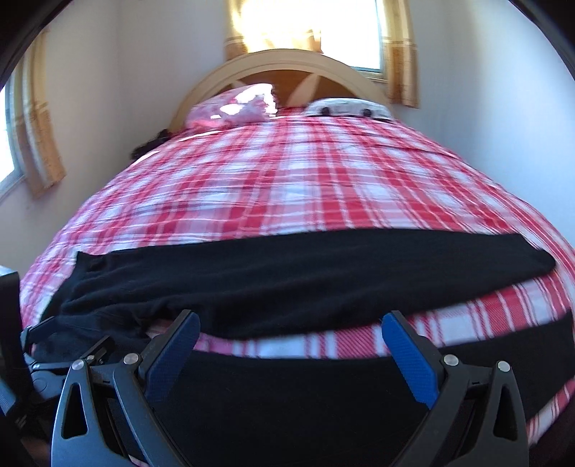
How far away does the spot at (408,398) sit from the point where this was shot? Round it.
12 centimetres

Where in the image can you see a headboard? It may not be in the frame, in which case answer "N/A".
(293,57)

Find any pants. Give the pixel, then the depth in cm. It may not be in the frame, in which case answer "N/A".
(305,273), 23 centimetres

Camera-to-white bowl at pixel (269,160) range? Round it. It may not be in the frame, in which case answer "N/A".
N/A

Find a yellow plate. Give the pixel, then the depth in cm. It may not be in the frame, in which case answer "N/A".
N/A

